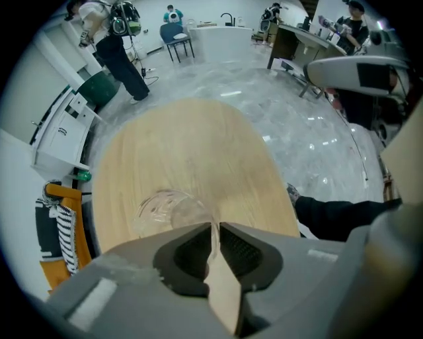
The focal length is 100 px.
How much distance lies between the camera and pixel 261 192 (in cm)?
15.7

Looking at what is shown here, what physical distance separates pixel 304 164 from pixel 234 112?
0.73 m

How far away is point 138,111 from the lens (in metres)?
0.85

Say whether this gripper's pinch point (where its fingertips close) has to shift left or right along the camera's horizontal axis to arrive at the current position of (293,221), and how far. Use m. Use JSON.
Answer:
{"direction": "right", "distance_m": 0.136}

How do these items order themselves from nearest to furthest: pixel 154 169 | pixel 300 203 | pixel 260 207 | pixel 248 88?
pixel 260 207, pixel 154 169, pixel 300 203, pixel 248 88

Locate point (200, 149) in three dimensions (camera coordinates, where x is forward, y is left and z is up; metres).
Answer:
(0.183, 0.024, 0.042)

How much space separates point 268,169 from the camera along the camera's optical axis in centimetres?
16.7

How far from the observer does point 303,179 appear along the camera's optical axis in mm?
560

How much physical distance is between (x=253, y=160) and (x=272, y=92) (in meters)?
1.15

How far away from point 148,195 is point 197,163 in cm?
10.8

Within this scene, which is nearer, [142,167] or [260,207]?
[260,207]

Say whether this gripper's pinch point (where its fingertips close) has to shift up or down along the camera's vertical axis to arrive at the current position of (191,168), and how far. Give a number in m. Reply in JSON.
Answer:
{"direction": "up", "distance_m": 0.059}

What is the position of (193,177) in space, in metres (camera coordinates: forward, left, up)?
(0.169, 0.035, -0.011)

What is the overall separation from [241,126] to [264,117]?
0.72 meters

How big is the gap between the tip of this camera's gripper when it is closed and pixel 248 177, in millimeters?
88

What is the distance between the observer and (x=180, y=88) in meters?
0.89

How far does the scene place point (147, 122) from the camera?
0.21 meters

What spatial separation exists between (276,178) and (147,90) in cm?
153.7

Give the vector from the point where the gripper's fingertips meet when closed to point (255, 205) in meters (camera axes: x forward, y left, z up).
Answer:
(0.042, -0.062, -0.002)

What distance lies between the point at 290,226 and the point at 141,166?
0.31 m

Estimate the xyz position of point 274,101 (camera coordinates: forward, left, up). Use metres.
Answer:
(0.753, -0.579, 0.673)

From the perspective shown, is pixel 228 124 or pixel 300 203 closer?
pixel 228 124

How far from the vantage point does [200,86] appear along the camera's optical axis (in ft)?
2.84

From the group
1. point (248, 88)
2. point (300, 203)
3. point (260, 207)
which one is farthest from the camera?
point (248, 88)

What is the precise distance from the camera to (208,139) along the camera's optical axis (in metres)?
0.19

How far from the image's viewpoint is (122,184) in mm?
171

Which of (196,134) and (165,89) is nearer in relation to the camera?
(196,134)
